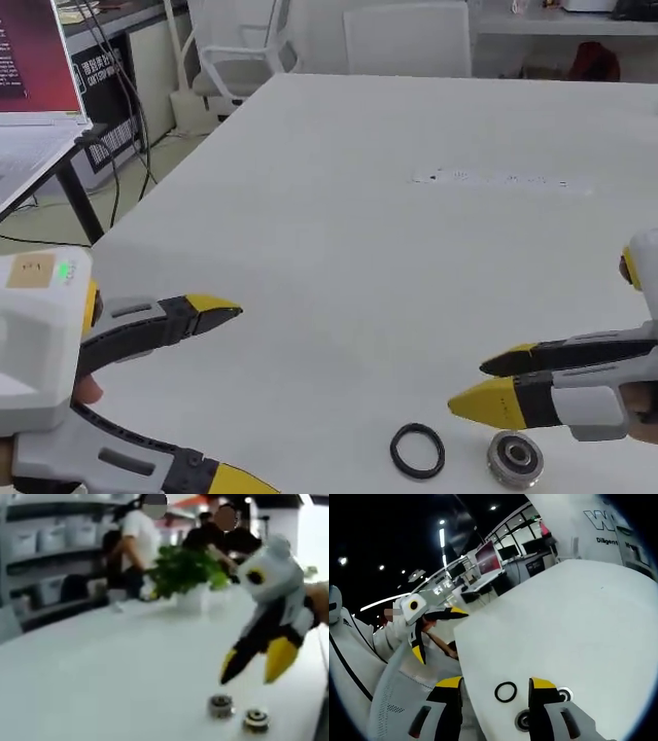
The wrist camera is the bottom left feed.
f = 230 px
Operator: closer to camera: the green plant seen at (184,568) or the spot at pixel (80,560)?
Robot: The green plant seen at (184,568).
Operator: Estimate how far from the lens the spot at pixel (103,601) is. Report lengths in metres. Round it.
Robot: 2.62 m.
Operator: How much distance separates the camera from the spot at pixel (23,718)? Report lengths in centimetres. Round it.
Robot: 35 cm.
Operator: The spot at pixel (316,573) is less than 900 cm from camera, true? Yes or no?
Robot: Yes.
